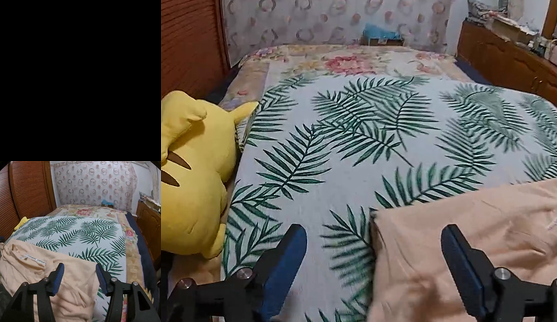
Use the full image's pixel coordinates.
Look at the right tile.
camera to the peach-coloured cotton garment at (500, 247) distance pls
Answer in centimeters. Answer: Looks like 14 cm.
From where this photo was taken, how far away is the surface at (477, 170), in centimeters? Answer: The camera is 23 cm from the surface at (477, 170).
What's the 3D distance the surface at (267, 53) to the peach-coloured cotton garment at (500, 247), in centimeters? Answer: About 140 cm, straight-line.
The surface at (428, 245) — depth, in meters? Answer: 0.13 m or so.
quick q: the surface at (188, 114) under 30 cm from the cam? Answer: no
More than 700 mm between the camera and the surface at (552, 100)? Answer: yes
